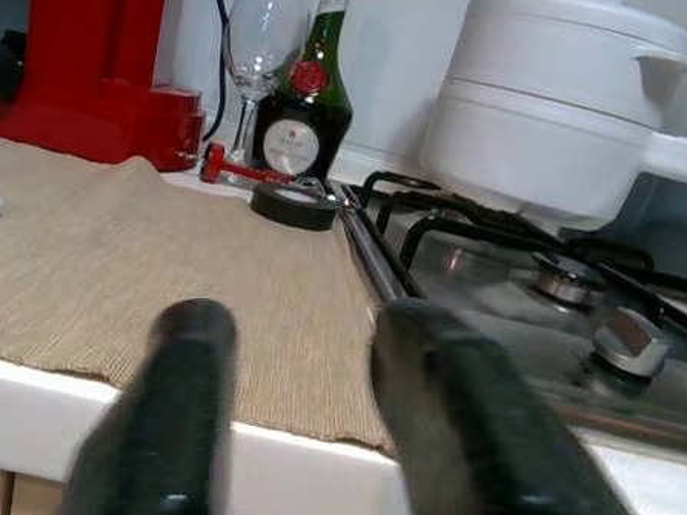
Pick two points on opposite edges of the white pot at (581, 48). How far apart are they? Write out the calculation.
Real span: about 18.1 cm
Edge pixels: (464, 21), (683, 73)
Apparent span = sqrt((683 - 464)^2 + (73 - 21)^2) = 225 px
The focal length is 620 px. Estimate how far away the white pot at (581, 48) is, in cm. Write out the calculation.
Depth = focal length * real span / apparent span = 620 * 18.1 / 225 = 49.9 cm
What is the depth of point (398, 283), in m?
0.379
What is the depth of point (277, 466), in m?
0.209
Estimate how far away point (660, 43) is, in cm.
48.3
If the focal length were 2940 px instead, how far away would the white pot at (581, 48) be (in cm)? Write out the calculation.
Depth = focal length * real span / apparent span = 2940 * 18.1 / 225 = 236.5 cm
